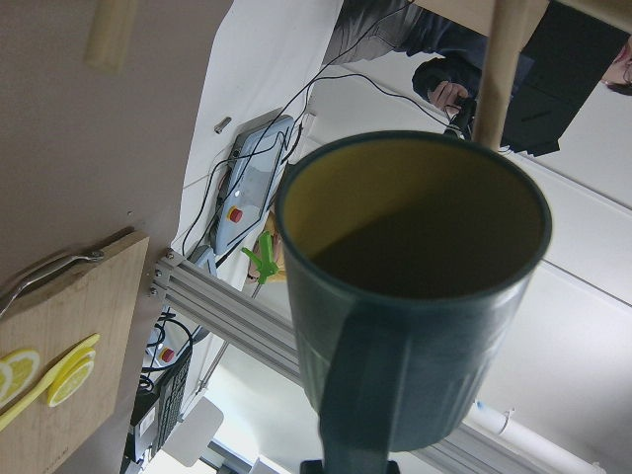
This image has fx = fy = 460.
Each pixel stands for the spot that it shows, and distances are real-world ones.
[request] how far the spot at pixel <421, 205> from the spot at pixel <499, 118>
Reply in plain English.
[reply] Approximately 40 mm.
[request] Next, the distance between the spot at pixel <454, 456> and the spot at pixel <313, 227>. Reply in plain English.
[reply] It comes to 465 mm.
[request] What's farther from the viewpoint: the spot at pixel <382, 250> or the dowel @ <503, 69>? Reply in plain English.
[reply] The spot at pixel <382, 250>, I'd say.
